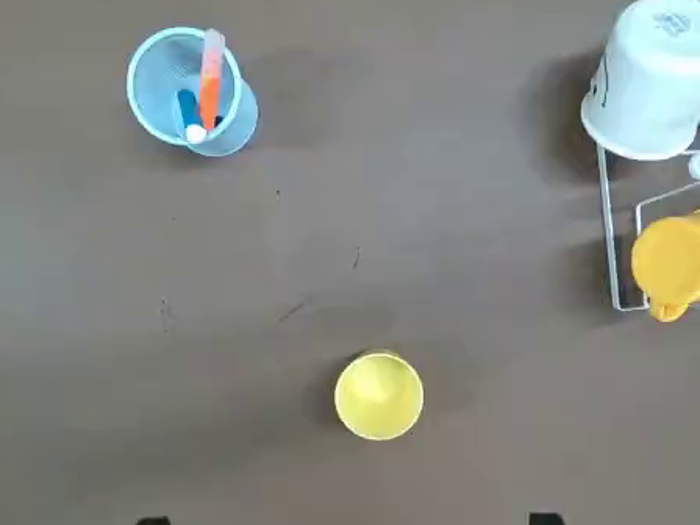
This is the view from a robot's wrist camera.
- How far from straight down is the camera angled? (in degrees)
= 4
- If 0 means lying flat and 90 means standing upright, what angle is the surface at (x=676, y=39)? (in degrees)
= 33
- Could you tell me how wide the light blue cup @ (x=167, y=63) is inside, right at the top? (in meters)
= 0.080
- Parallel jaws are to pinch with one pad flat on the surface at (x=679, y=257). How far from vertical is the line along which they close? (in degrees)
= 54
